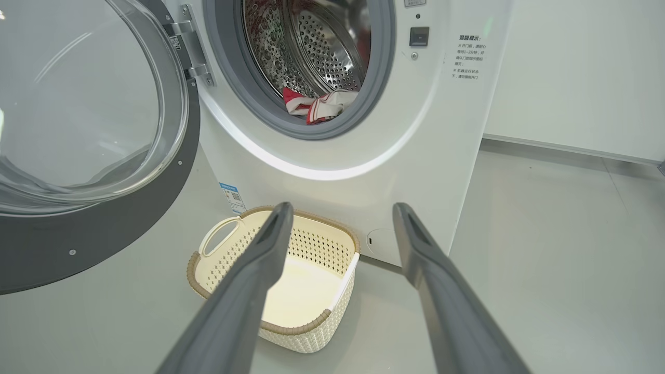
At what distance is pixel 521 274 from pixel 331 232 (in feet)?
1.405

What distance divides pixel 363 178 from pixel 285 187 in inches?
7.37

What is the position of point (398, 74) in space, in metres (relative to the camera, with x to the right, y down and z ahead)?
(0.088, -0.172, 0.335)

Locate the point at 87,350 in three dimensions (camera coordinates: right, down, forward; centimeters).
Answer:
(-48.0, 28.7, 48.1)

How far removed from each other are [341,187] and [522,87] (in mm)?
690

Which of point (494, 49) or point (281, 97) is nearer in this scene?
point (494, 49)

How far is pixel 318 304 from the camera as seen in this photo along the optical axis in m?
0.530

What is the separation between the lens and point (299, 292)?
55.6 cm

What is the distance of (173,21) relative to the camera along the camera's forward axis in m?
0.400

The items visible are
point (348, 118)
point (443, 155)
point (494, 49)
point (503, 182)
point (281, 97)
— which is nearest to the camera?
point (494, 49)

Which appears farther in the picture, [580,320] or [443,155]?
[580,320]

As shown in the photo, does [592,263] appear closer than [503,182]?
Yes

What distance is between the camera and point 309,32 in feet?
2.272

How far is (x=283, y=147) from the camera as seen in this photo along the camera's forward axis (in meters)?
0.504

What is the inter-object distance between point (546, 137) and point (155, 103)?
1.046 metres

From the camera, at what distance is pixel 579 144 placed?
767mm

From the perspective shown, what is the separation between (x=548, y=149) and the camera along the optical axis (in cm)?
92.3

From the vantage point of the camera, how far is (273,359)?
457 mm

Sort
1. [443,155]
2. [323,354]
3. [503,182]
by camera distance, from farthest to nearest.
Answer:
[503,182]
[323,354]
[443,155]

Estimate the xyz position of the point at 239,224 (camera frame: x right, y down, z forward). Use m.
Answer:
(-0.194, 0.041, 0.540)

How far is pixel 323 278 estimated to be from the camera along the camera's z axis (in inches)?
22.79

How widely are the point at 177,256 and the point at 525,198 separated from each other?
98.0 centimetres

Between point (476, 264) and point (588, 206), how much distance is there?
1.378 ft
